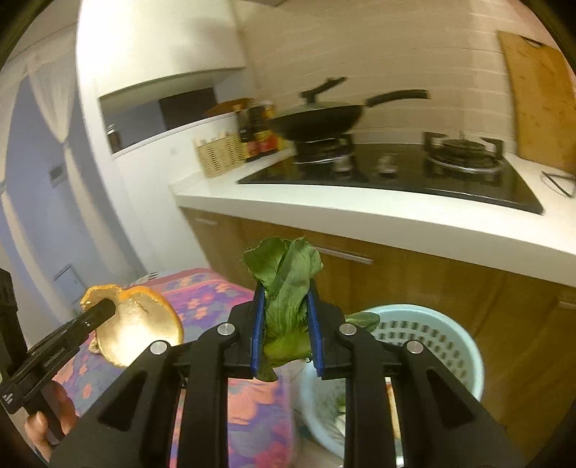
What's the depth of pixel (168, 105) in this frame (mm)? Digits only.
1050

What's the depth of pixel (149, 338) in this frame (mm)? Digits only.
159

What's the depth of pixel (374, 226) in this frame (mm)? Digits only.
303

